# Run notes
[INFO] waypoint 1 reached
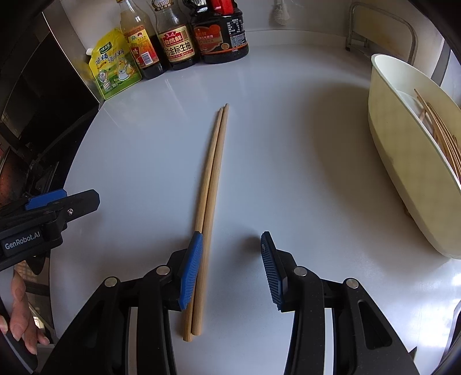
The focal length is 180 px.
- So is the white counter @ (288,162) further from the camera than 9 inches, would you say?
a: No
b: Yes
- a
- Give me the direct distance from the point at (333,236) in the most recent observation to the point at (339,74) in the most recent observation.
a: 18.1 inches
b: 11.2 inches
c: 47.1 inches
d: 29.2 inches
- b
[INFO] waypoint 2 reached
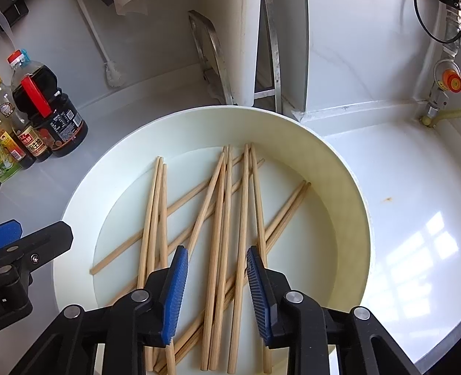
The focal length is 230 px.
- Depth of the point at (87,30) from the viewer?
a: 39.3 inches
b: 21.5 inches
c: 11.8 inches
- c
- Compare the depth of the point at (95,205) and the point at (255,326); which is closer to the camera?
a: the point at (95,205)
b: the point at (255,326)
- b
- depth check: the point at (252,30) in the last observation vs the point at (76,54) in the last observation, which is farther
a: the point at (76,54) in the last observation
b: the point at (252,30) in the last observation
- a
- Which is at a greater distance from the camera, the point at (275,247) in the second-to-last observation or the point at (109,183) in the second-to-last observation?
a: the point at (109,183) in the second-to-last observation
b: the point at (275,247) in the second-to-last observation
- a
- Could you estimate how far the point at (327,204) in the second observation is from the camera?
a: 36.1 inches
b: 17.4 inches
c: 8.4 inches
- c
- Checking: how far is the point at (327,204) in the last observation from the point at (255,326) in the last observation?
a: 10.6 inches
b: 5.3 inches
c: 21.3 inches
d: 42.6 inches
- b
